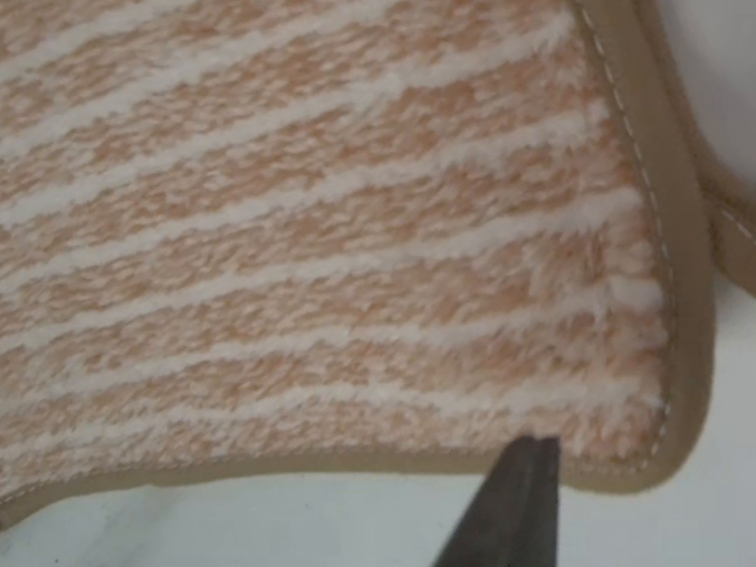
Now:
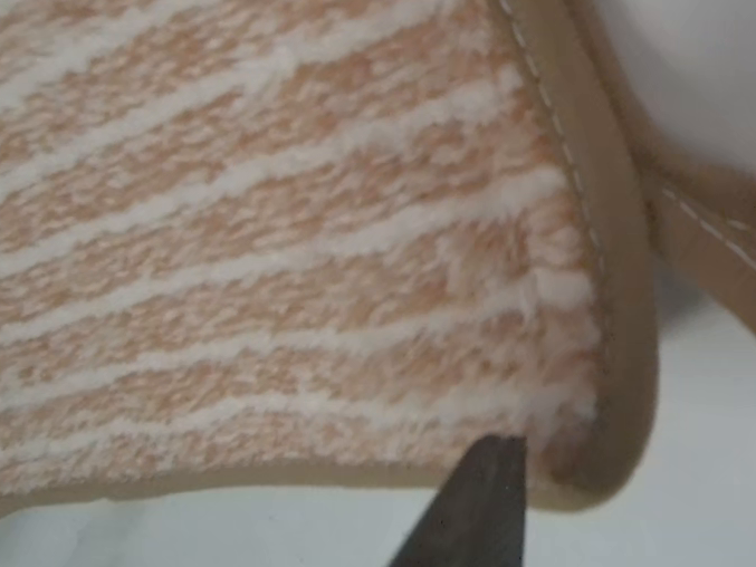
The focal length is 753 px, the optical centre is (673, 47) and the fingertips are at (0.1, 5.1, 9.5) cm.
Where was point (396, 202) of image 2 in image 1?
[487, 213]
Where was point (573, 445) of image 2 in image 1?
[638, 431]
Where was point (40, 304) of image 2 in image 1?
[118, 294]
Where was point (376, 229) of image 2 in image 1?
[467, 236]
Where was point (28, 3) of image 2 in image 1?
[156, 22]
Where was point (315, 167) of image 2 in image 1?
[413, 180]
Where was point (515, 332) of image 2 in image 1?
[586, 332]
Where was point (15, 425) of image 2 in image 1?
[71, 410]
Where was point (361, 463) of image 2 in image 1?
[422, 450]
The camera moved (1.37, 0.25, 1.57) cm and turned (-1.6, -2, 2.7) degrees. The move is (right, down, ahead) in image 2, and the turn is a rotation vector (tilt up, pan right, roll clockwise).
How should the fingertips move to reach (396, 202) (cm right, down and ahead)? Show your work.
Same point in image 1: (487, 213)
Lens distortion: small
Corrected for the turn = (487, 213) rotated by (1.6, 2, -2.7) degrees = (523, 198)
Parallax in x = 523 - 396 = 127 px
Pixels from centre = 523 - 673 = -150 px
Depth = (focal length · move right - pixels from centre · move ahead) / parallax = (753 · 1.37 - (-150) · 1.57) / 127 = (1031.61 - (-235.5)) / 127 = 1267.11 / 127 = 10.0 cm
Right of the camera ≈ -3.7 cm
Down from the camera ≈ 1.9 cm
From the fingertips = (right, down, depth) - fingertips = (-3.7, 1.9, 10.0) - (0.1, 5.1, 9.5) = (-3.8, -3.2, 0.5) cm
Between the fingers? no
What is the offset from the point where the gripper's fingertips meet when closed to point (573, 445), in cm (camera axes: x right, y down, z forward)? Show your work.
Same point in image 1: (638, 431)
Lens distortion: small
Corrected for the turn = (638, 431) rotated by (1.6, 2, -2.7) degrees = (682, 405)
Parallax in x = 682 - 573 = 109 px
Pixels from centre = 682 - 673 = 9 px
Depth = (focal length · move right - pixels from centre · move ahead) / parallax = (753 · 1.37 - 9 · 1.57) / 109 = (1031.61 - 14.13) / 109 = 1017.48 / 109 = 9.3 cm
Right of the camera ≈ -1.2 cm
Down from the camera ≈ 4.6 cm
From the fingertips = (right, down, depth) - fingertips = (-1.2, 4.6, 9.3) - (0.1, 5.1, 9.5) = (-1.3, -0.5, -0.2) cm
Between the fingers? yes
